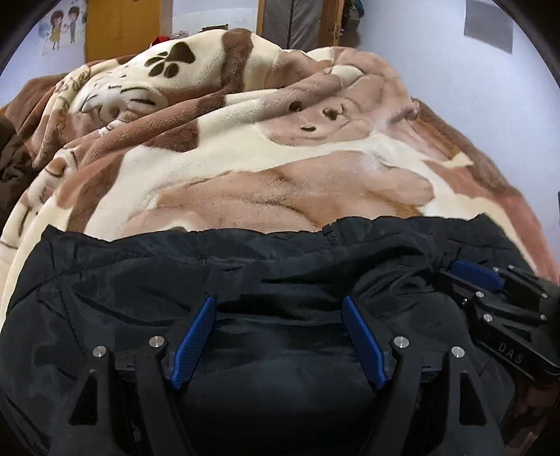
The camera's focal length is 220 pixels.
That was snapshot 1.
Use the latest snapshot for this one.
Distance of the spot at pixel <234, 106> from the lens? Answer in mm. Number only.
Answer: 333
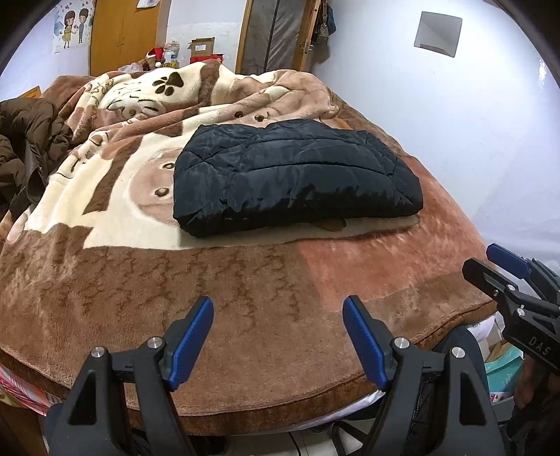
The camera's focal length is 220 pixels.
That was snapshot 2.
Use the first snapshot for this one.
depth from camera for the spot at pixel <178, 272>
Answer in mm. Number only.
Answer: 134
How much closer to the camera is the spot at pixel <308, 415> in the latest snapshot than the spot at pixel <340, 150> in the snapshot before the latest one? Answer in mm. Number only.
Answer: 92
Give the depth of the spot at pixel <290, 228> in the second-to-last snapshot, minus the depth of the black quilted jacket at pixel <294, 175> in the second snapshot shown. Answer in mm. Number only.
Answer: -106
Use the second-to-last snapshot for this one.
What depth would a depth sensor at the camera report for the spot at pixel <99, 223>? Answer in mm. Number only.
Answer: 193
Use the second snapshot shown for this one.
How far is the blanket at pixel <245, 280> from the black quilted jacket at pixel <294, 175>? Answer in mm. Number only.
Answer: 169
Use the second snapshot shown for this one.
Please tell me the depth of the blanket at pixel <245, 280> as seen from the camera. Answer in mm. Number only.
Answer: 285
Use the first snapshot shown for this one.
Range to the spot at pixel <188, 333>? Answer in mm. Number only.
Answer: 78
